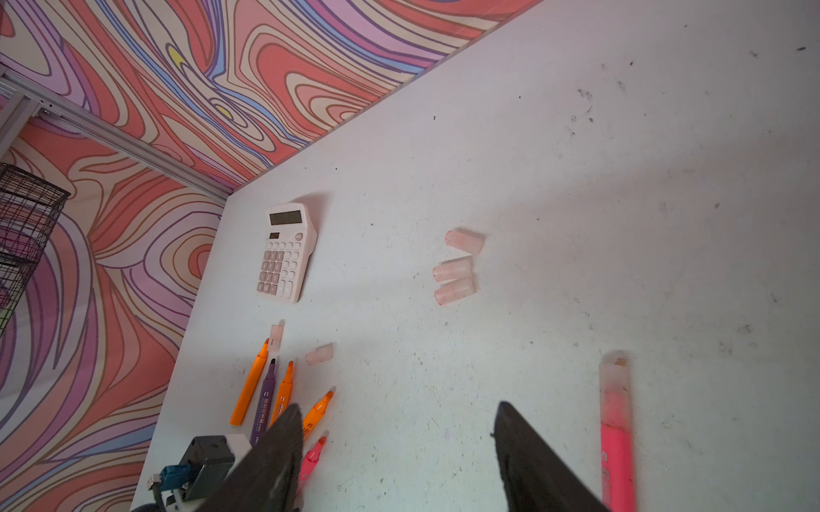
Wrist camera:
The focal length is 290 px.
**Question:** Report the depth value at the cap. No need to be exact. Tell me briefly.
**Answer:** Depth: 28 cm.

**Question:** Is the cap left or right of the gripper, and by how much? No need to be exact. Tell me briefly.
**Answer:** Roughly 6 cm right for the cap.

